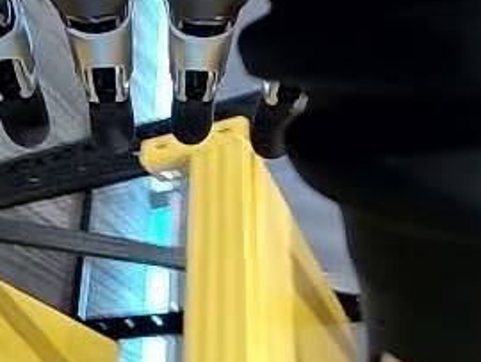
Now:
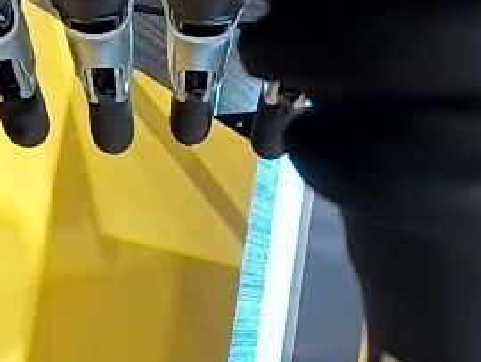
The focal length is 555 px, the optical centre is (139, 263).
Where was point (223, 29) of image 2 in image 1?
on the gripper
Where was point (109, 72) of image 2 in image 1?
on the gripper
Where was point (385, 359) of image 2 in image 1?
on the gripper
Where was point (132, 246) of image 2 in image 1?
out of view
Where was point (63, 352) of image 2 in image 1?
out of view
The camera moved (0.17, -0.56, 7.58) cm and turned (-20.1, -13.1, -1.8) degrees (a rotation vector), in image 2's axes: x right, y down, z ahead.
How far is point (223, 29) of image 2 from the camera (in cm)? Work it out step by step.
Same point in image 1: it moves with the camera, so can't triangulate
Depth by eye ≈ 15.8 cm
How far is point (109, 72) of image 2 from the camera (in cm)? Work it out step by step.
Same point in image 1: it moves with the camera, so can't triangulate
Depth by eye ≈ 17.1 cm
